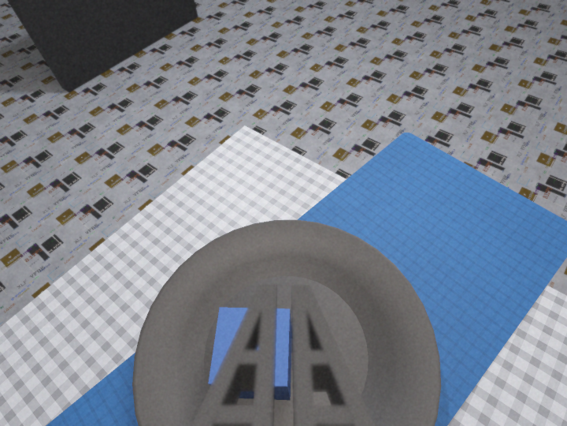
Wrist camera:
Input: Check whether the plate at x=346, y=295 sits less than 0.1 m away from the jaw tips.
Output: No
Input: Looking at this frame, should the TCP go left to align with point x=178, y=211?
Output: Yes
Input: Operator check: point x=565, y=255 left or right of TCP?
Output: right
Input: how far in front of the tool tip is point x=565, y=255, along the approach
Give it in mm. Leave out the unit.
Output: 211
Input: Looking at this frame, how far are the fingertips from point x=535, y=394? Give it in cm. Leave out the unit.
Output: 28.7
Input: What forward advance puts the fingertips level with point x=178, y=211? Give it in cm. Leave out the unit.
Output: 27.6
